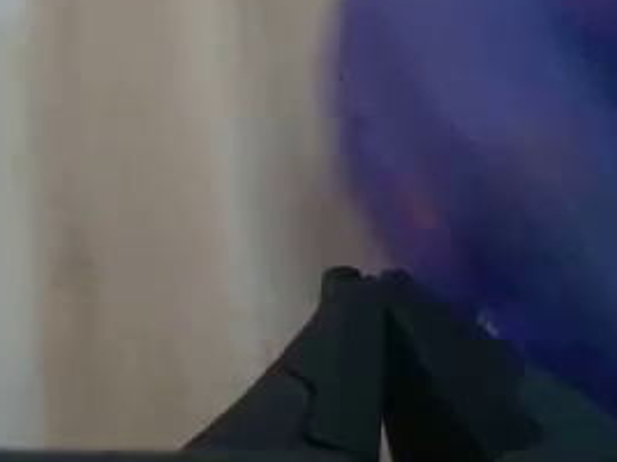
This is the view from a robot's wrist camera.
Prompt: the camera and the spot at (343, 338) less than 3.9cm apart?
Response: No

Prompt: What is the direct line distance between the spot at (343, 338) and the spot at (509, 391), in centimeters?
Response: Around 1.9cm

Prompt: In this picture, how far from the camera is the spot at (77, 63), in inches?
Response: Around 6.5in

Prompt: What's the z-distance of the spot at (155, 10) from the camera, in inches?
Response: Around 6.7in

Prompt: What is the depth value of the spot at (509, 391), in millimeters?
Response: Around 69mm

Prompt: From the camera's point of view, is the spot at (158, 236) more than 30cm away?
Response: No

